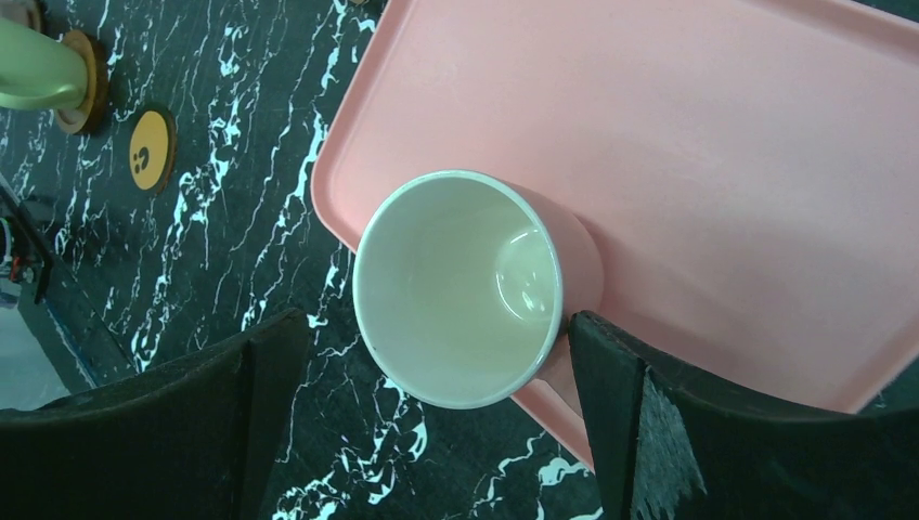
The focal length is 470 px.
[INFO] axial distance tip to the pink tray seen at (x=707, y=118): 10.0 cm.
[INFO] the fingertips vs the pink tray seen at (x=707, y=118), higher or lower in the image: Lower.
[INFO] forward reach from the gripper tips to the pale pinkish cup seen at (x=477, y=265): 5.7 cm.
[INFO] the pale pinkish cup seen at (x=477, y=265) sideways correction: Right: 1.6 cm.
